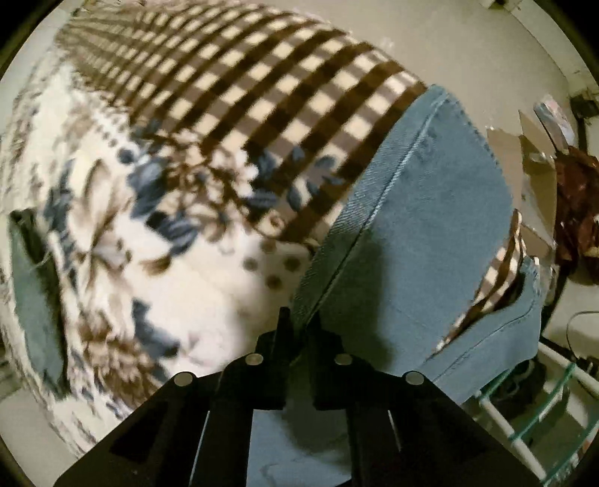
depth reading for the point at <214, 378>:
7.2 centimetres
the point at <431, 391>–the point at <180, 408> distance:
8.1 centimetres
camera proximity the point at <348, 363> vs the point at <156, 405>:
the point at <156, 405>
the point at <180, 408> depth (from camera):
5.2 centimetres
